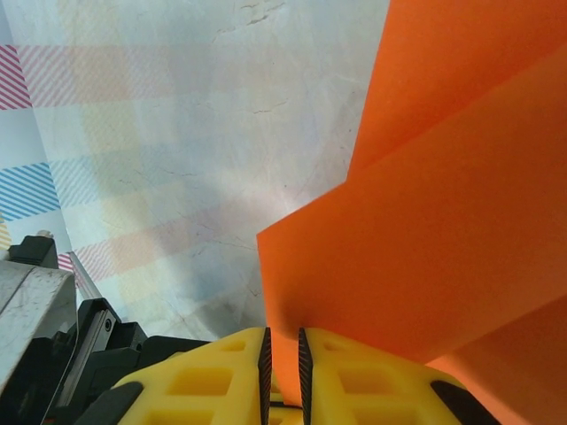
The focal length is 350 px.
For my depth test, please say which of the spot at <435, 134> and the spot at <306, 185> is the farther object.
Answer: I think the spot at <306, 185>.
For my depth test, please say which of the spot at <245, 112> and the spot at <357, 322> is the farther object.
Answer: I think the spot at <245, 112>.
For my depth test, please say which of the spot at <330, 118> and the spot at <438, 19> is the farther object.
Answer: I think the spot at <330, 118>.
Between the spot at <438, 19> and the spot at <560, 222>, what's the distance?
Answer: Around 4.2cm, point to point.
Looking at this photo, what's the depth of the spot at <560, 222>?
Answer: Its depth is about 5.8cm.
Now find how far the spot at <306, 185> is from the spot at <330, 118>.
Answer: Straight line: 2.3cm.
